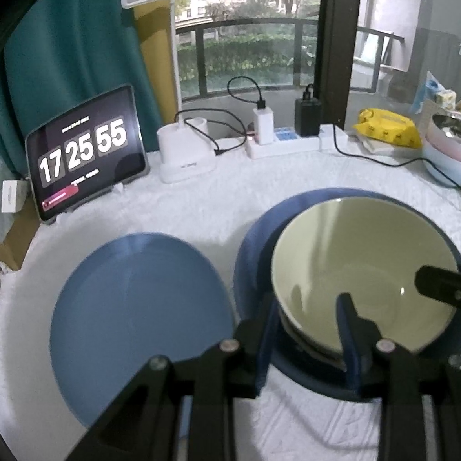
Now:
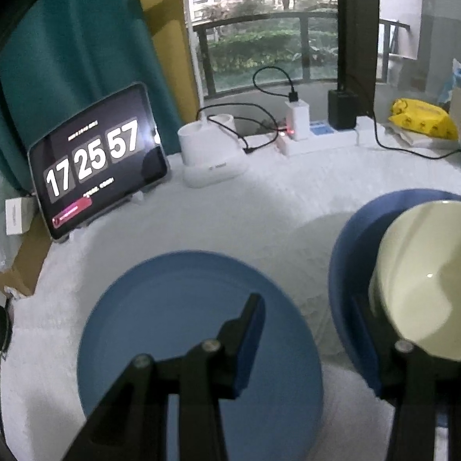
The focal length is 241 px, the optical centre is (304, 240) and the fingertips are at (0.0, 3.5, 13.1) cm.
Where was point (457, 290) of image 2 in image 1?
[376, 282]
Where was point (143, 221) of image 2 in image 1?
[121, 209]
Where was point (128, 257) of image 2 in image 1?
[105, 239]
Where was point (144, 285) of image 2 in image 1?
[113, 261]
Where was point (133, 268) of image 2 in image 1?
[102, 247]
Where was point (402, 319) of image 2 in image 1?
[312, 302]
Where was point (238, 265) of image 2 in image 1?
[185, 247]
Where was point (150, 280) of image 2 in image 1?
[118, 257]
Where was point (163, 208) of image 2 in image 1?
[139, 199]
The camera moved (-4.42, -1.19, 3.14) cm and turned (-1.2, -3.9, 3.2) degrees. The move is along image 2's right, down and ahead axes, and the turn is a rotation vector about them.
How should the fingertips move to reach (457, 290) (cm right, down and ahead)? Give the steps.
Same point in image 1: (376, 282)
Lens distortion: too large to triangulate
Depth ≈ 15.1 cm
Right of the camera ≈ 11.4 cm
Down from the camera ≈ 3.8 cm
Offset = (right, down, depth) - fingertips = (11.4, 3.8, 15.1) - (0.0, 3.5, 13.1) = (11.4, 0.3, 2.0) cm
If I closed now, would that point be between the fingertips? no
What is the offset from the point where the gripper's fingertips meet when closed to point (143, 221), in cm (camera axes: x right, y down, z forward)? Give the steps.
Same point in image 1: (121, 209)
Lens distortion: too large to triangulate
Depth ≈ 27.4 cm
Right of the camera ≈ -21.9 cm
Down from the camera ≈ -2.7 cm
Offset = (right, down, depth) - fingertips = (-21.9, -2.7, 27.4) - (0.0, 3.5, 13.1) = (-21.9, -6.2, 14.3) cm
If I closed now, would that point be between the fingertips? no
